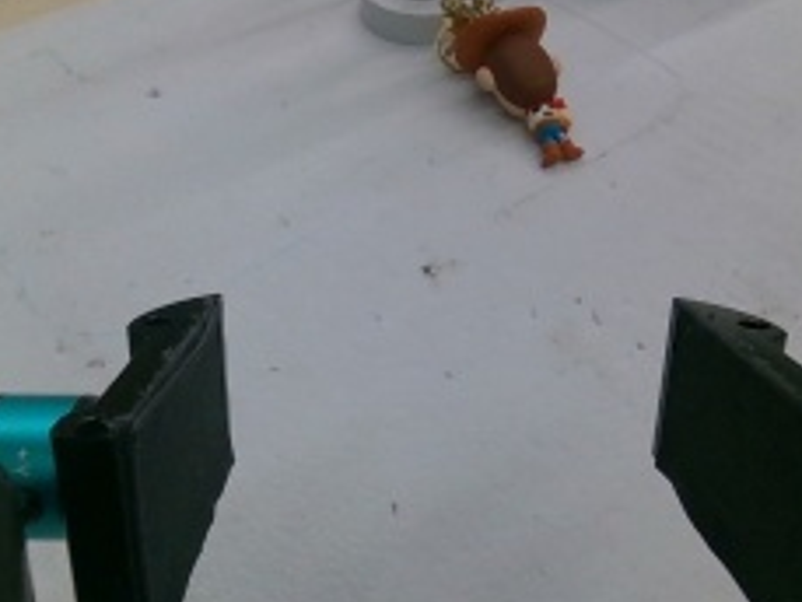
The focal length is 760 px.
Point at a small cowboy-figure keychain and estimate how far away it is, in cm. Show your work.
Pixel: (492, 47)
Opposite edges: (438, 48), (545, 18)
Span in the image = √((545 - 438)² + (48 - 18)²) = 111 px
Actual span ≈ 4.9 cm
Depth = focal length · actual span / span in the image = 760 · 4.9 / 111 = 33.5 cm
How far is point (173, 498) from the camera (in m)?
0.082
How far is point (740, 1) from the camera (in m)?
0.377
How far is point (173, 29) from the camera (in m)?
0.360
